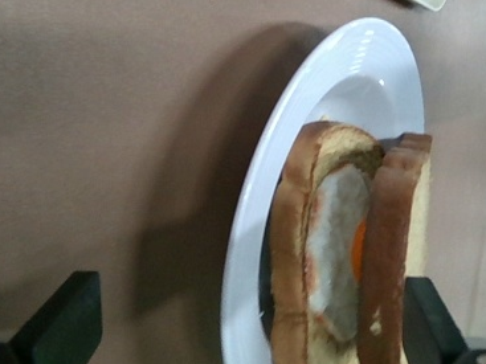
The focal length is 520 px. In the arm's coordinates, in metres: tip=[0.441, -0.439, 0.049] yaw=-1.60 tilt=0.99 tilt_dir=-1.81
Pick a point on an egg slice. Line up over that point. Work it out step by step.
Egg slice: at (331, 279)
Going straight down, the gripper lands at: (133, 254)
Error right in the picture ~ 0.083 m
Error up in the picture ~ -0.044 m
Picture right, in the arm's axes = (cos(yaw), sin(yaw)) = (cos(-1.60), sin(-1.60)) = (-0.029, -1.000)
Picture up, in the arm's axes = (-sin(yaw), cos(yaw)) = (1.000, -0.029)
Move = error right * picture right + error up * picture up = 0.083 * (-0.029, -1.000) + (-0.044) * (1.000, -0.029) = (-0.046, -0.082) m
Target = tip + move = (0.441, -0.439) + (-0.046, -0.082) = (0.395, -0.521) m
Distance to move = sqrt((-0.046)**2 + (-0.082)**2) = 0.094 m
Lined up before the move (within 0.02 m)? 0.094 >= 0.02, so no
